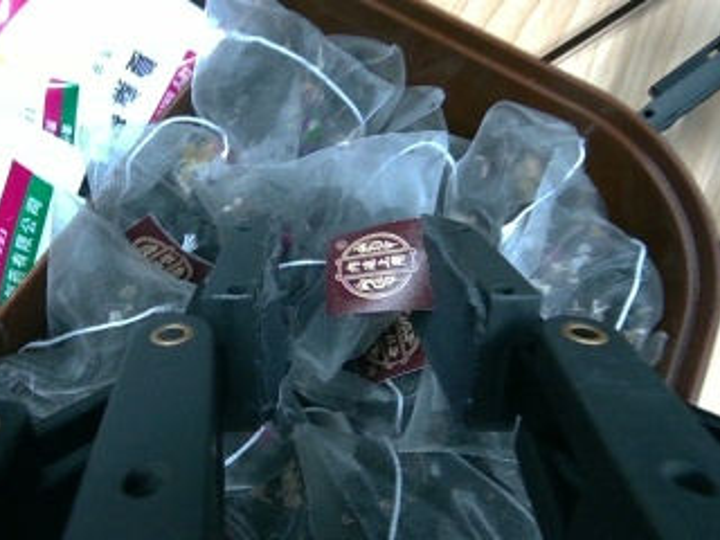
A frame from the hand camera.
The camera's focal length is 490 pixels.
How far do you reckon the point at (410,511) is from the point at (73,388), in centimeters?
Approx. 6.9 centimeters
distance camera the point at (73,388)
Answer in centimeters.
Approx. 9.0 centimeters
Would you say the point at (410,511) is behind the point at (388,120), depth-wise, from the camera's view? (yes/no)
No
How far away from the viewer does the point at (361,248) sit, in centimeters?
Approx. 9.5 centimeters
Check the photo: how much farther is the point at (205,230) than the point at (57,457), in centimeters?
Approx. 4.3 centimeters
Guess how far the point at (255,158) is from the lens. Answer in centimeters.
Approx. 10.9 centimeters
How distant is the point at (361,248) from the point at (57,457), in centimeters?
Approx. 6.0 centimeters
